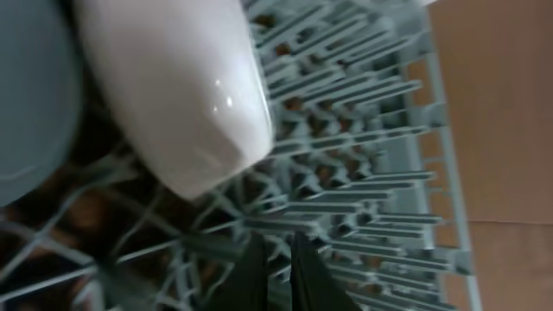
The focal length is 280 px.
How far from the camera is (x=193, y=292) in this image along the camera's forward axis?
199 millimetres

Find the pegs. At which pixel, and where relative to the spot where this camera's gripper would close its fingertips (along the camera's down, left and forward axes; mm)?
[390,176], offset (-6, -152, 269)

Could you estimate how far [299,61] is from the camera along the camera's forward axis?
289 mm

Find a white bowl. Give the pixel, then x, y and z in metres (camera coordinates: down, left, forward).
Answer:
(182, 96), at (-0.024, 0.037, 0.114)

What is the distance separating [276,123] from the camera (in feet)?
0.86

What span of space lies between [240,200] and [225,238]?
1.28 inches

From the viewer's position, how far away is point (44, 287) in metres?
0.15

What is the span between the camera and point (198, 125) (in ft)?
0.40

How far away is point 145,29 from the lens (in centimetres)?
10.3

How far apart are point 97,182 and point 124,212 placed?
0.03 metres

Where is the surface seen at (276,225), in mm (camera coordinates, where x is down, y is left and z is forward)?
(65, -3, 254)

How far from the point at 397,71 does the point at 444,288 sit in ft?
0.96

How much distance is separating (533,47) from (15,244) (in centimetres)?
62.2

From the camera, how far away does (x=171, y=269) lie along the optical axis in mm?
192

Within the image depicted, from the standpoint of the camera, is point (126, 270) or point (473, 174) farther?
point (473, 174)

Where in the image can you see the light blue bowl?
[30,104]

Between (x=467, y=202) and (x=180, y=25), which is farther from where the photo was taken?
(x=467, y=202)

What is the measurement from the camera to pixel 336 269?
0.30 m

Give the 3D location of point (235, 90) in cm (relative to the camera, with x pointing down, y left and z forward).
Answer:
(-2.9, 1.7, 12.7)

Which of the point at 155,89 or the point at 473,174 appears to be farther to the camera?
the point at 473,174
